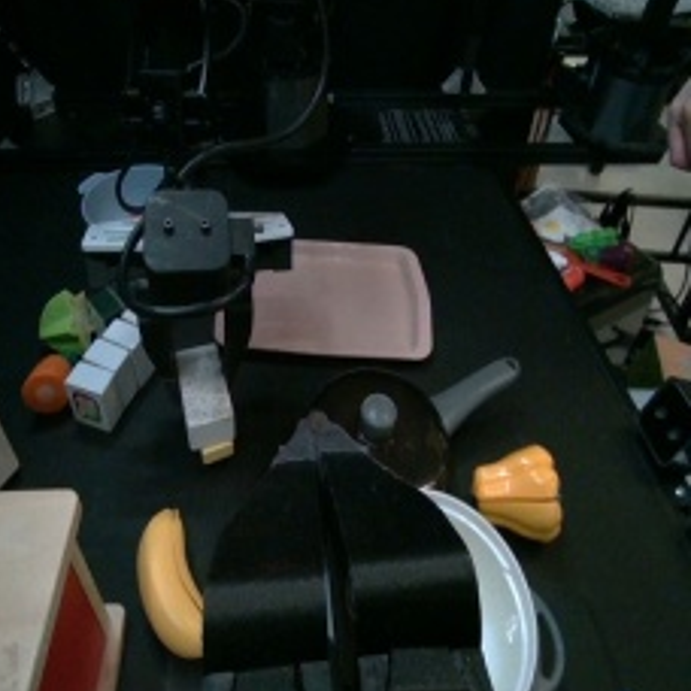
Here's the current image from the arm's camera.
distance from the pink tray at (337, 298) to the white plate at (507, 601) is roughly 29 cm
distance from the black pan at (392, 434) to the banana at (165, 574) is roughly 17 cm
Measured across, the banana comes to 3 cm.
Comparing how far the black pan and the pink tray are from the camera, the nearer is the black pan.
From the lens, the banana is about 30 cm away.
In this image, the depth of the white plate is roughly 27 cm.
